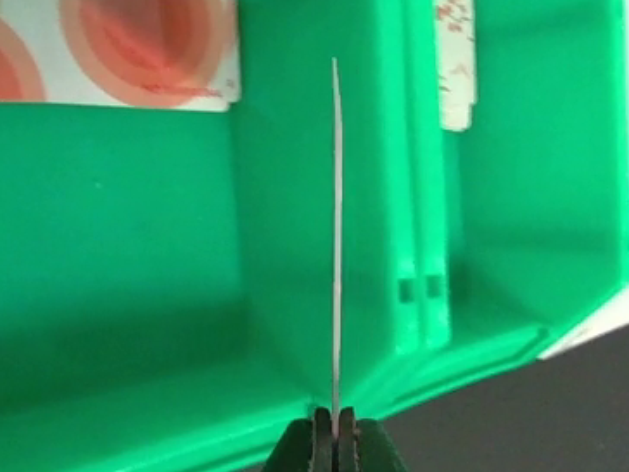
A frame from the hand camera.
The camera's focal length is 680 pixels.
Looking at this photo, is pixel [71, 465] or pixel [493, 56] farther from where the picture was taken?
Pixel [493, 56]

What's the spatial distance between pixel [49, 210] and pixel [71, 465]? (Unit: millimetres)
75 mm

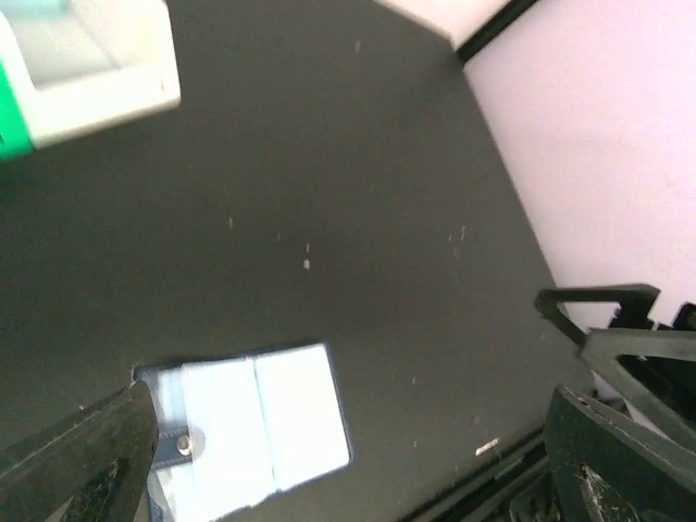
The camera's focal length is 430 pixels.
Looking at this photo, is pixel [288, 102] or pixel [270, 289] farther from where the picture was taken?
Pixel [288, 102]

What's the spatial distance between pixel [108, 252] and pixel [618, 160]? (Unit: millimetres)
759 mm

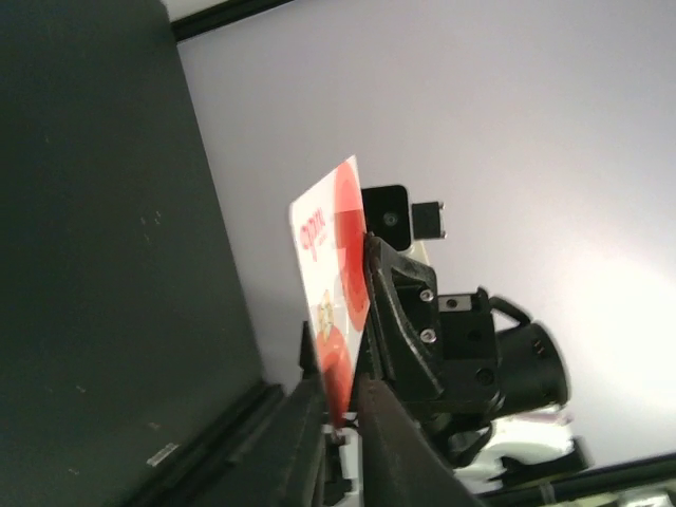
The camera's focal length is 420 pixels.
Looking at this photo, is pixel [567, 395] or pixel [5, 235] farther from where the picture was taken?
Pixel [5, 235]

What's the spatial distance between pixel [557, 95] and pixel [371, 288]? (Unit: millimetres)
766 mm

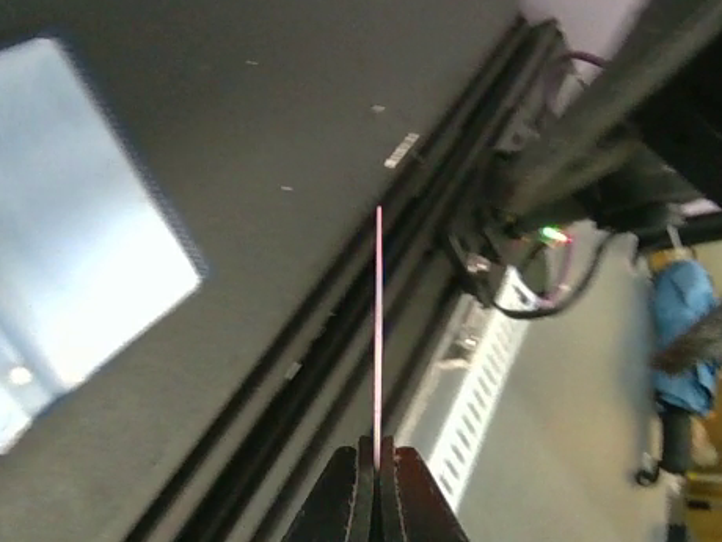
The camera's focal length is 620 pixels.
Looking at this photo, is pixel [240, 322] or pixel [719, 421] farther from where the picture was taken?
Pixel [719, 421]

What's the spatial distance between pixel [240, 322] and pixel [638, 139]? (Unit: millimetres)
167 mm

